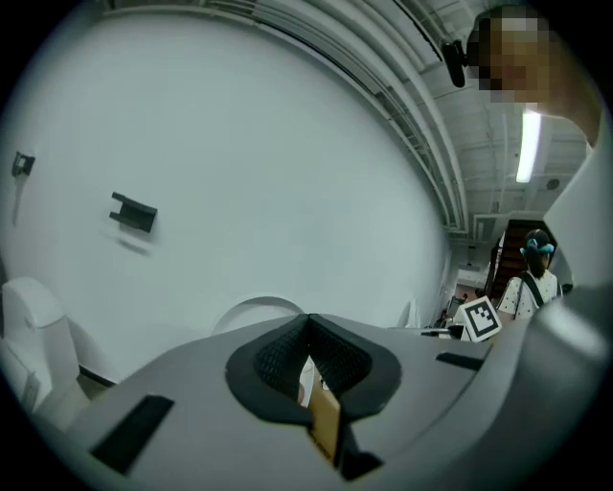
**Compute the depth of the point at <309, 132> in camera coordinates. [cm] Leave out the unit.**
68.4

**i need the depth for the point at <233, 193>
[cm] Leave out the unit.**
53.7

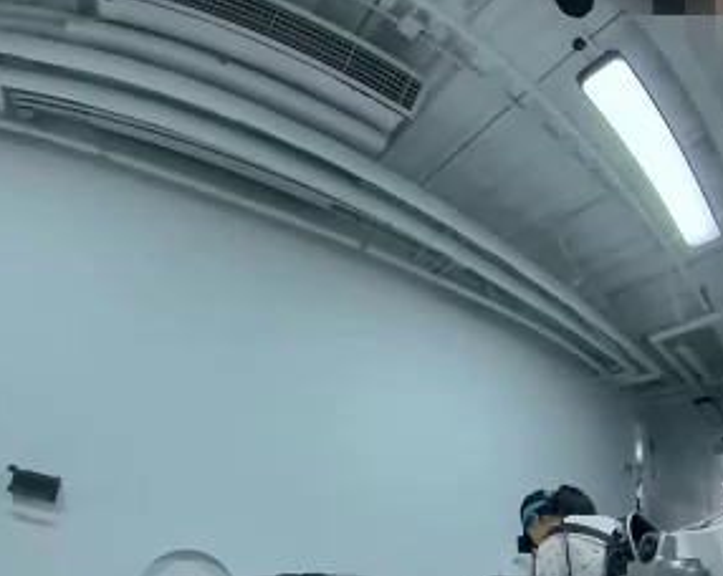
**Compute the depth of the point at <54, 461> in camera coordinates. [cm] Leave out the unit.**
95.2

**i need the depth for the point at <31, 357>
[cm] Leave out the unit.**
106.5

